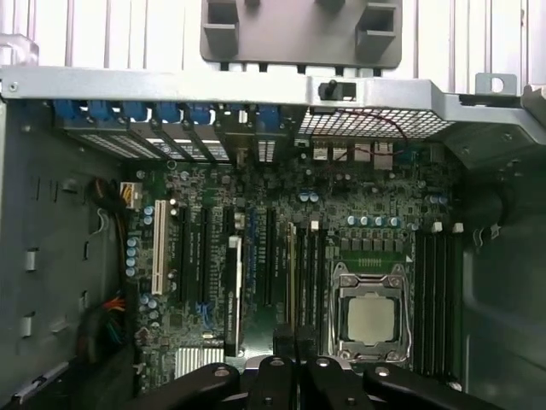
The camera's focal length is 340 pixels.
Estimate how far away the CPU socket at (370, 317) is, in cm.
32.0
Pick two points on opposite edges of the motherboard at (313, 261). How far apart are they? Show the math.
Physical size ~ 27.5 cm
Edge pixels: (127, 278), (416, 253)
Apparent size = sqrt((416 - 127)**2 + (278 - 253)**2) = 290 px
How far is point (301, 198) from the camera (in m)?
0.316
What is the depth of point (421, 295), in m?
0.321
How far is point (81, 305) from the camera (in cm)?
25.5
